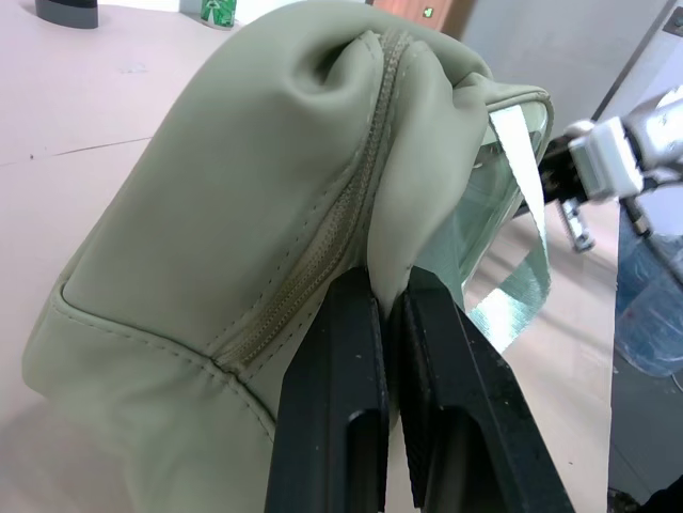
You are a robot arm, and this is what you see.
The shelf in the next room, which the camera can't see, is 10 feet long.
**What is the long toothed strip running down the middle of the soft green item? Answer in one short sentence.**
It is a zipper.

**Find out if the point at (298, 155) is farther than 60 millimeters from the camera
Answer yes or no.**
yes

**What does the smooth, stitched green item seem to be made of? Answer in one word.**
Leather

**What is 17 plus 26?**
It is 43

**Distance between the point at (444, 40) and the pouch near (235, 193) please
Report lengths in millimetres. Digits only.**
65

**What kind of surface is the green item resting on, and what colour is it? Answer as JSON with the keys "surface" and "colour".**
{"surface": "tabletop", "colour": "pale pink"}

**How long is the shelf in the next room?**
10 feet

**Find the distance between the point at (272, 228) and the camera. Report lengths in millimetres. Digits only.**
91

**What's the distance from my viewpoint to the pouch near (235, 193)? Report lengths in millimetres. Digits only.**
89

